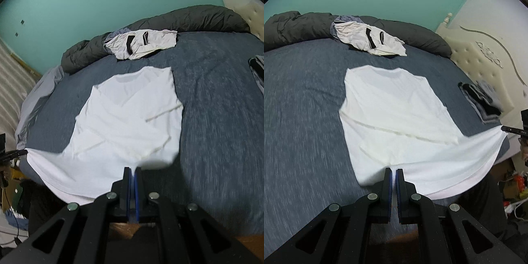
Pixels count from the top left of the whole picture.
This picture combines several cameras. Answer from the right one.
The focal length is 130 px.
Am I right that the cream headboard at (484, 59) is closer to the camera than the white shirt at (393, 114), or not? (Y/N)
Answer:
N
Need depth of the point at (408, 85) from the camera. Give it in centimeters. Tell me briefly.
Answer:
Along the camera's viewing axis, the point at (408, 85) is 56.0 centimeters out.
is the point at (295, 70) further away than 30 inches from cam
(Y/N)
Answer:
N
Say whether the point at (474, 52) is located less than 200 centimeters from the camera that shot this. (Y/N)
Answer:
Y
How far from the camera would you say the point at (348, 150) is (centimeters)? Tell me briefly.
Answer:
The depth of the point at (348, 150) is 30.5 centimeters.
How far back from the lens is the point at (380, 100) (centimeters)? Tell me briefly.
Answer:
Along the camera's viewing axis, the point at (380, 100) is 43.1 centimeters out.
